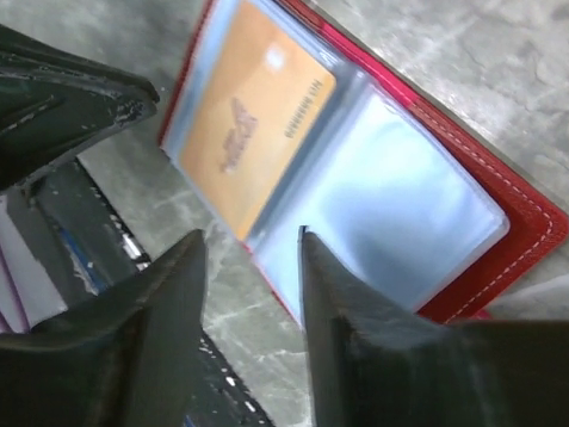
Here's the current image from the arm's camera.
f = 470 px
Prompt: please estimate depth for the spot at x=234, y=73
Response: 7.2 inches.

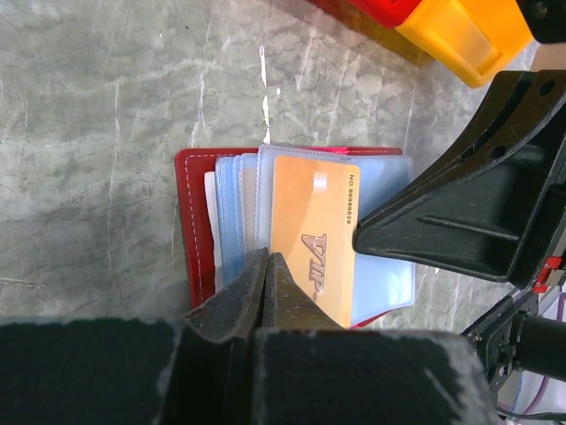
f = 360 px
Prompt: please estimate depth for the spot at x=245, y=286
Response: 4.0 inches.

